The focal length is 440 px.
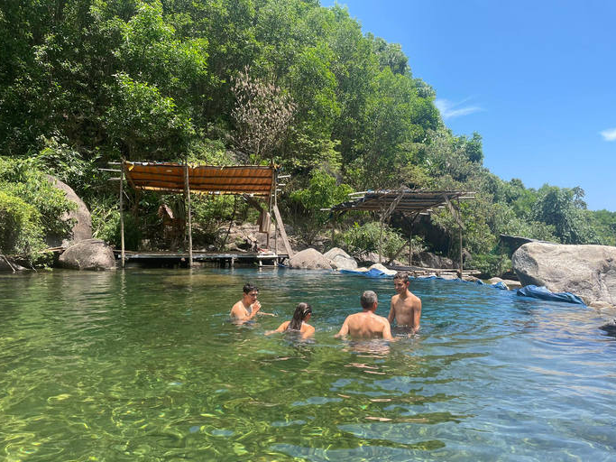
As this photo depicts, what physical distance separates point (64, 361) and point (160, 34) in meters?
19.2

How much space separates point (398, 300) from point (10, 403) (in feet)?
15.6

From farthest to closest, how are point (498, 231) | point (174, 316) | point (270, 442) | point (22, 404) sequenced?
point (498, 231)
point (174, 316)
point (22, 404)
point (270, 442)

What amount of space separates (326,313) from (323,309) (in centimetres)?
50

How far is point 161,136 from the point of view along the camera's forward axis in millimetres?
21173

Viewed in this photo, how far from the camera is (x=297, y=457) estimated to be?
8.73ft

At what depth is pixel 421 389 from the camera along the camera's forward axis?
155 inches

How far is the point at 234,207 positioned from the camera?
2153cm

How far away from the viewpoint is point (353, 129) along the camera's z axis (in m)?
31.5

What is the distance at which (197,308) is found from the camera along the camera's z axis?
8.22 m

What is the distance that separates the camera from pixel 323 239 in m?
26.0

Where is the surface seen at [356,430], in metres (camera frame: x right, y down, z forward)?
(0.34, 1.38, 3.03)

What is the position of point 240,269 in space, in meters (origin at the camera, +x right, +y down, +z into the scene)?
(-2.73, 1.55, 17.86)

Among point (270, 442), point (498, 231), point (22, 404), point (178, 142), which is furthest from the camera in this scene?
point (498, 231)

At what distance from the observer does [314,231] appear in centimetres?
2494

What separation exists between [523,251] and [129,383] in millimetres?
11699

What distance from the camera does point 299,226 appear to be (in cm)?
2629

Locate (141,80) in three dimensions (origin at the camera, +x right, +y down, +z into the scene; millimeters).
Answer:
(-7691, -6933, 20540)

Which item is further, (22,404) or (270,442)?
(22,404)

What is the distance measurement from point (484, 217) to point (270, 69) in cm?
1566

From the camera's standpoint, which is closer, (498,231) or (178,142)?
(178,142)

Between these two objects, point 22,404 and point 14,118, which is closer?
point 22,404

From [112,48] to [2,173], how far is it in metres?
9.75
